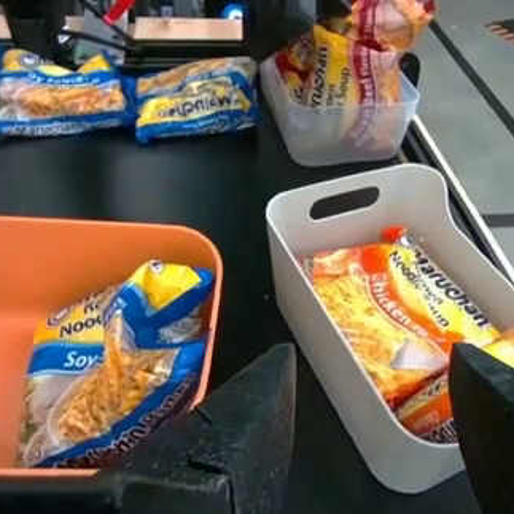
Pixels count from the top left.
1. Sweeping a ruler's edge bottom-to-top across the picture, which object does it meet first, the blue-and-yellow packet seen at x=199, y=96 or the orange ramen packet seen at x=400, y=309?
the orange ramen packet
2. If the robot collected items in top-down order as shown in the photo, which of the blue-and-yellow packet seen at x=199, y=96 or the orange ramen packet seen at x=400, y=309 would be collected earlier?
the blue-and-yellow packet
3. If the image were rotated by 180 degrees, would the blue-and-yellow packet seen at x=199, y=96 lie to the right or left of the orange ramen packet seen at x=400, y=309?
right
4. To make space for a caption beside the orange ramen packet seen at x=400, y=309, away from the blue-and-yellow packet seen at x=199, y=96, should the image be padded on the right or left edge?
right
